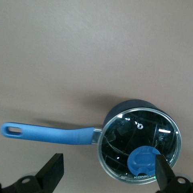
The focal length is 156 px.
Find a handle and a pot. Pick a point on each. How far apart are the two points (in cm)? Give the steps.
Handle: pixel (46, 133), depth ≈ 28.3 cm
Pot: pixel (139, 140), depth ≈ 30.5 cm
Offset in the image plane ≈ 17.3 cm
Depth offset = 30.5 - 28.3 = 2.2 cm
Straight-line distance = √(offset in the image plane² + depth offset²) = √(17.3² + 2.2²) = 17.4 cm
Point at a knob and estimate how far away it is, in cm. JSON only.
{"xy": [142, 160], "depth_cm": 26.2}
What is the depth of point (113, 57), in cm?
35.7
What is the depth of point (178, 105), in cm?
39.2
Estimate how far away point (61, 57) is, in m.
0.349
